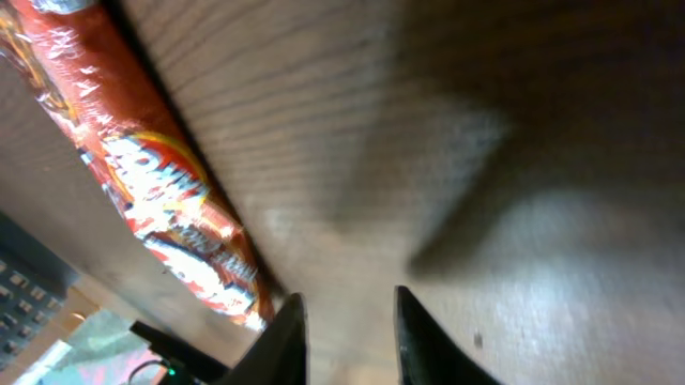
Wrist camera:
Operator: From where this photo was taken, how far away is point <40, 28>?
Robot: 3.0 inches
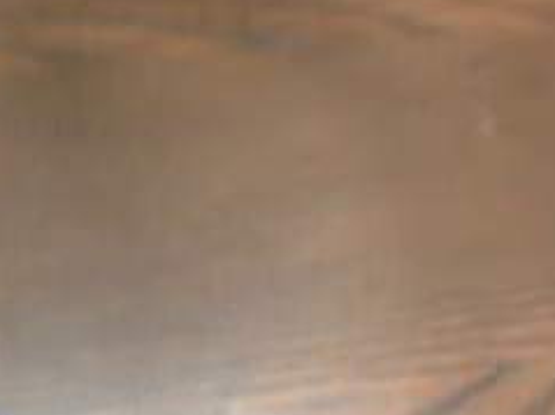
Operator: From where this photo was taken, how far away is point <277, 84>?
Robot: 14.8 inches
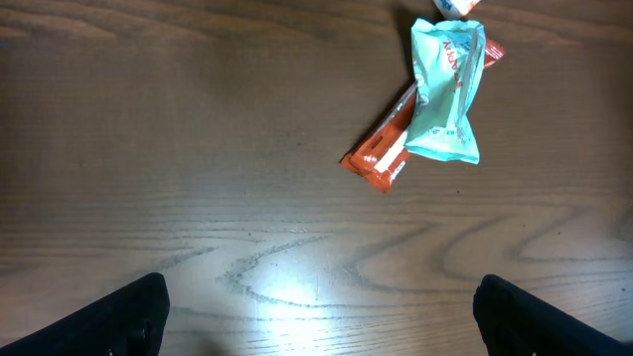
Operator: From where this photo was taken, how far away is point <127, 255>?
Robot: 11.0 inches
